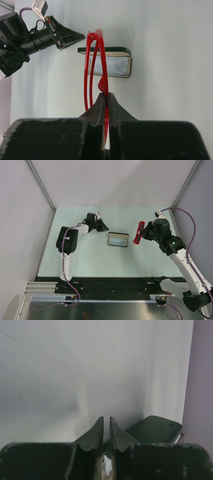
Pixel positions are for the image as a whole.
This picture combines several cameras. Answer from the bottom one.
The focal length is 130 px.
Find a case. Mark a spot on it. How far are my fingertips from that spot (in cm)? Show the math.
Where the fingertips would meet: pixel (106, 416), depth: about 14.9 cm
Case: pixel (154, 428), depth: about 24.2 cm
Forward = object depth - fingertip depth = 24.2 - 14.9 = 9.3 cm
Right of the fingertips: about 9.0 cm
Down from the fingertips: about 3.4 cm
Total distance = sqrt(forward^2 + right^2 + down^2) = sqrt(9.3^2 + 9.0^2 + 3.4^2) = 13.4 cm
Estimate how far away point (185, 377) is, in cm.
55.2
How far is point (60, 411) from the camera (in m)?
0.143
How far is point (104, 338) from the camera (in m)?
0.173
